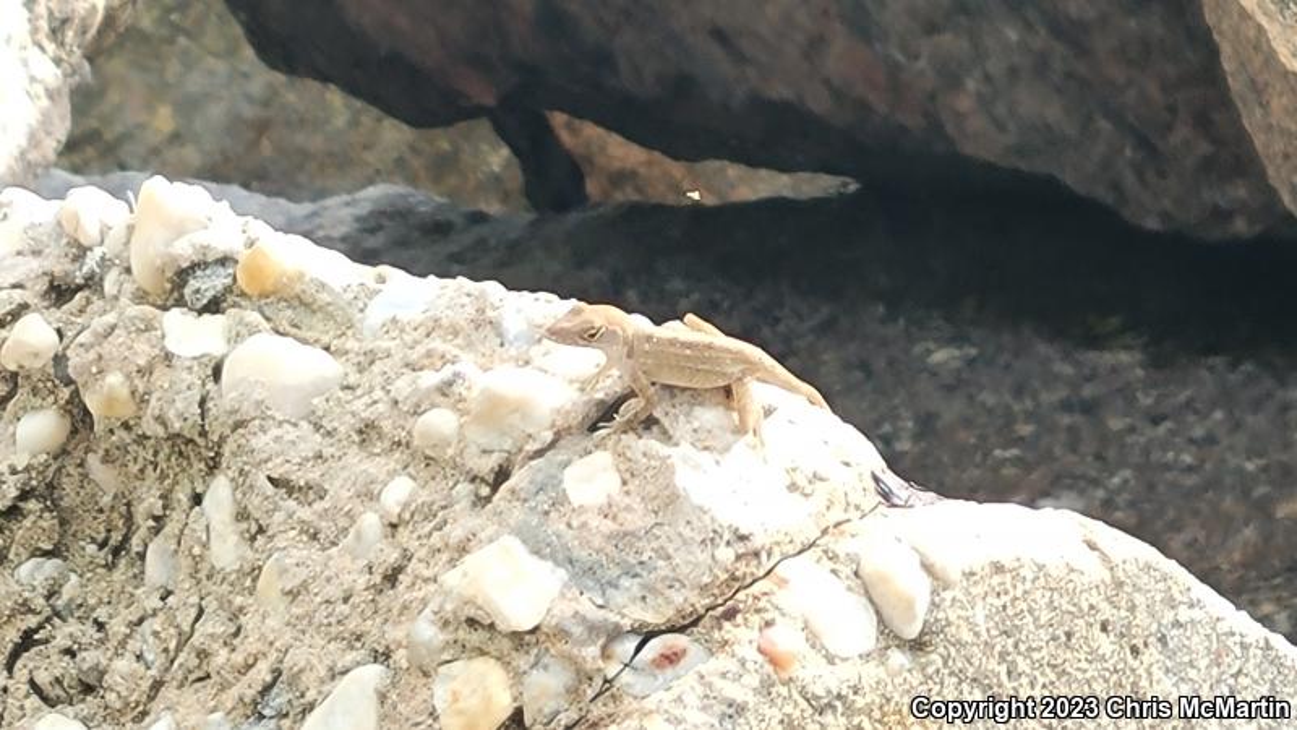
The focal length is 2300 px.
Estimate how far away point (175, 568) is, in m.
0.662
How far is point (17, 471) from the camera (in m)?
0.691
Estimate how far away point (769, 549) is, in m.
0.601
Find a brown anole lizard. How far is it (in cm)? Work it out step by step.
Position in the image: (675, 362)
Opposite edges: (545, 330), (827, 404)
Apparent size = √((827 − 545)² + (404 − 330)²) = 292 px
Physical size ≈ 8.0 cm
Distance from the camera = focal length × physical size / apparent size = 2300 × 8.0 / 292 = 63.0 cm
